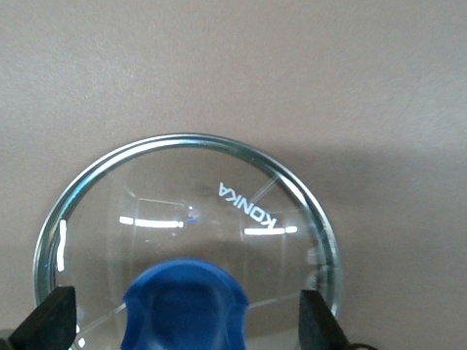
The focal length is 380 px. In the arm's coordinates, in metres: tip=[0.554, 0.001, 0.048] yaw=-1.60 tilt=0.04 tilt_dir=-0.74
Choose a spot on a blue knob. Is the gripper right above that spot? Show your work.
Blue knob: at (184, 321)
Spot straight below the gripper: (188, 308)
Error right in the picture ≈ -0.002 m
Error up in the picture ≈ -0.006 m
Picture right, in the arm's axes = (cos(yaw), sin(yaw)) = (cos(-1.60), sin(-1.60)) = (-0.029, -1.000)
Picture up, in the arm's axes = (-sin(yaw), cos(yaw)) = (1.000, -0.029)
Move = error right · picture right + error up · picture up = -0.002 · (-0.029, -1.000) + (-0.006) · (1.000, -0.029) = (-0.006, 0.002) m
New position = tip + move = (0.554, 0.001) + (-0.006, 0.002) = (0.548, 0.003) m
Length of the move = √((-0.006)² + 0.002²) = 0.006 m
Lined up (within 0.02 m)? 0.006 < 0.02, so yes
